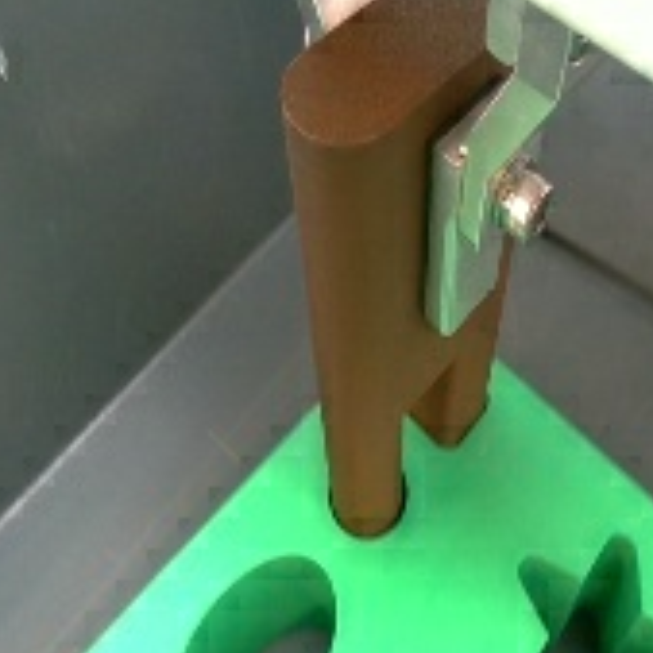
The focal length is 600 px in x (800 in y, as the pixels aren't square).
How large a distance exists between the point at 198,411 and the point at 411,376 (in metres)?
0.158

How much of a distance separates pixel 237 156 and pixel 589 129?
0.183m

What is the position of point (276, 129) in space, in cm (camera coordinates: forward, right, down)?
(33.2, -2.6, -7.9)

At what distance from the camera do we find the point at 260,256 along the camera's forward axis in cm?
33.6

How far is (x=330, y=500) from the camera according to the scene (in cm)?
20.3

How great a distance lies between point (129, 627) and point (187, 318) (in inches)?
5.81

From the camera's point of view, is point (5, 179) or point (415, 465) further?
point (5, 179)

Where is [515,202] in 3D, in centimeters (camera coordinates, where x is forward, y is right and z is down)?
(11.5, 3.7, -1.8)

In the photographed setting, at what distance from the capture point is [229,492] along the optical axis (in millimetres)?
266

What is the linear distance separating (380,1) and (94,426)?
0.221 metres

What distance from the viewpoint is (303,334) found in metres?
0.306

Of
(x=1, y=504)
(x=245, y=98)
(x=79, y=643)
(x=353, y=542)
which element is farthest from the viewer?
(x=245, y=98)

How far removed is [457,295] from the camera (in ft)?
0.450

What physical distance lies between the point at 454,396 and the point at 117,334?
17.5 cm

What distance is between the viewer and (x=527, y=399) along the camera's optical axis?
0.215 m

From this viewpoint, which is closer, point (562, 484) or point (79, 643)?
point (562, 484)

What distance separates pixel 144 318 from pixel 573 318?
0.212 metres

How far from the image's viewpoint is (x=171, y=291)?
308 millimetres

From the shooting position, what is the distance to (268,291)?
0.323 meters

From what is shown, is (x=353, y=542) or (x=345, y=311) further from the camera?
(x=353, y=542)

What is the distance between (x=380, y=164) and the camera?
110 millimetres

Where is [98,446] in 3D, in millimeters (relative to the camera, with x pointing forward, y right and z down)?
(285, -104, 42)

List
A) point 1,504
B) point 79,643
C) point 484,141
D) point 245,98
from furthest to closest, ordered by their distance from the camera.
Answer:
point 245,98 > point 1,504 > point 79,643 > point 484,141
